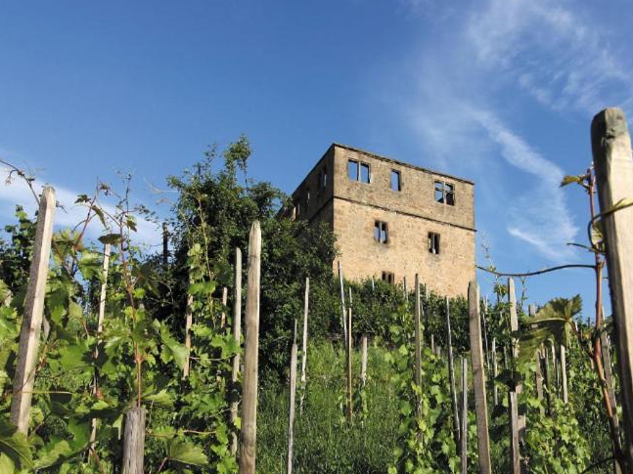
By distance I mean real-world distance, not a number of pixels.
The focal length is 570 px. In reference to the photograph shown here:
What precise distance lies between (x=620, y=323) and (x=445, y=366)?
4.81 meters

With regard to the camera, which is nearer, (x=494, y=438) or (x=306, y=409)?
(x=494, y=438)

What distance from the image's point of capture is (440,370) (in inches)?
207

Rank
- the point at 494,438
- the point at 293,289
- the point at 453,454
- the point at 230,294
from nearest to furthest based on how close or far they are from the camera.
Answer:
1. the point at 494,438
2. the point at 453,454
3. the point at 230,294
4. the point at 293,289

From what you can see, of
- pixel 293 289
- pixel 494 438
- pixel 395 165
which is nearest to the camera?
pixel 494 438

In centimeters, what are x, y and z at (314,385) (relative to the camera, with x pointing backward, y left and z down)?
(-824, 2, 218)

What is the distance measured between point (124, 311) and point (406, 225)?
76.3 feet

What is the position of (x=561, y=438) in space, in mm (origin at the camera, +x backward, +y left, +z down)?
(-5124, -2315, 1904)

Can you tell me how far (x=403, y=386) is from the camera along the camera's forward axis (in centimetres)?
530

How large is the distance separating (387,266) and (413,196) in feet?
13.0

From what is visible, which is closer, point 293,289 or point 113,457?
point 113,457

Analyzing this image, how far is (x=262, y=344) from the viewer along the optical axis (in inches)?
435

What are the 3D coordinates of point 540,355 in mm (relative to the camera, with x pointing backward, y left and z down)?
(-7157, -2916, 1538)

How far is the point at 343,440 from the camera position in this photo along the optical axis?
5.75m

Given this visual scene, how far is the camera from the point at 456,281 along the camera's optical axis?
27075mm

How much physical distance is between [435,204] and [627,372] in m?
27.5

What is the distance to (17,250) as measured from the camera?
11.0m

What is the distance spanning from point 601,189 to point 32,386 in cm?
208

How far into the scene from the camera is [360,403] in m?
7.31

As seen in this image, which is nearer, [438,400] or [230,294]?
[438,400]

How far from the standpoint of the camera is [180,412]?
401 centimetres

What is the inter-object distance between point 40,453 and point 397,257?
947 inches

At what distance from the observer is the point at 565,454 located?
15.9 ft
